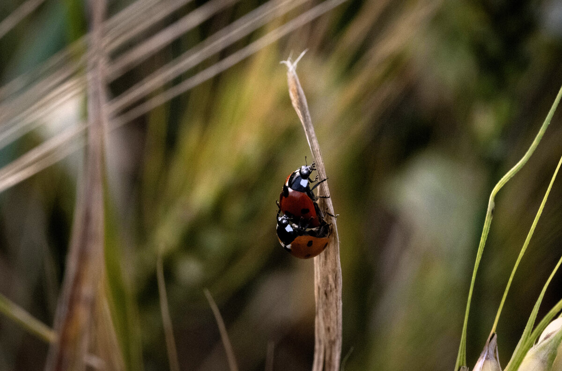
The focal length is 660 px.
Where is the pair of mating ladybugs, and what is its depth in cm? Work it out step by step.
Position in the image: (301, 215)
Edges: (298, 169), (304, 258)
Apparent size = sqrt((304 - 298)^2 + (258 - 169)^2) = 89 px
True size: about 1.0 cm
Depth = focal length * true size / apparent size = 660 * 1.0 / 89 = 7.4 cm
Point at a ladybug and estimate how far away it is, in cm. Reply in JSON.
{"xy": [301, 196], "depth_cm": 7.7}
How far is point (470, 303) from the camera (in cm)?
7.5
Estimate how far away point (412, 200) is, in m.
0.08
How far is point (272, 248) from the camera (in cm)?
9.2
